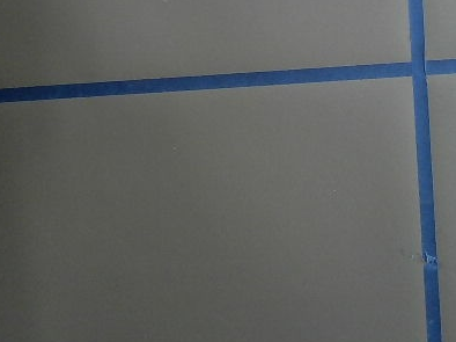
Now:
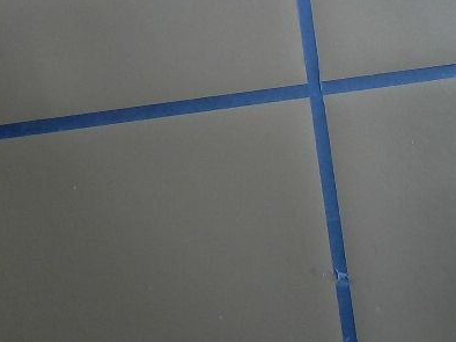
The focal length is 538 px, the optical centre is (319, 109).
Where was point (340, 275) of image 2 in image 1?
[429, 258]
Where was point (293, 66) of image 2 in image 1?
[397, 43]
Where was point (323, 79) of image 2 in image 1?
[428, 58]
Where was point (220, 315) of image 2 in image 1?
[306, 285]
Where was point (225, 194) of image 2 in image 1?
[319, 167]
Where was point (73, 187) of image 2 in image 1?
[173, 147]
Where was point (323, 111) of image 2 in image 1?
[425, 92]
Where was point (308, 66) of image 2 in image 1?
[413, 44]
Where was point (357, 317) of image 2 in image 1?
[442, 301]
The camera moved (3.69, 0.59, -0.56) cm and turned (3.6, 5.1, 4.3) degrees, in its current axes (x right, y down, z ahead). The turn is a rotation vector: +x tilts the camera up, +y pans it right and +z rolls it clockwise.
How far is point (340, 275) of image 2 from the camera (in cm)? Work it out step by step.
In image 1: (429, 258)
Lens distortion: small
With the camera's turn undone = (429, 258) rotated by (-3.6, -5.1, -4.3) degrees = (394, 286)
Disparity in x = 394 - 340 = 54 px
Pixels from centre = 394 - 319 = 75 px
Depth = (focal length * move right - pixels from centre * move ahead) / disparity = (538 * 3.69 - 75 * (-0.56)) / 54 = (1985.22 - (-42)) / 54 = 2027.22 / 54 = 37.5 cm
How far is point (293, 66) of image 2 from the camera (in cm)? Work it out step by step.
In image 1: (397, 43)
Lens distortion: small
With the camera's turn undone = (397, 43) rotated by (-3.6, -5.1, -4.3) degrees = (344, 74)
Disparity in x = 344 - 293 = 51 px
Pixels from centre = 344 - 319 = 25 px
Depth = (focal length * move right - pixels from centre * move ahead) / disparity = (538 * 3.69 - 25 * (-0.56)) / 51 = (1985.22 - (-14)) / 51 = 1999.22 / 51 = 39.2 cm
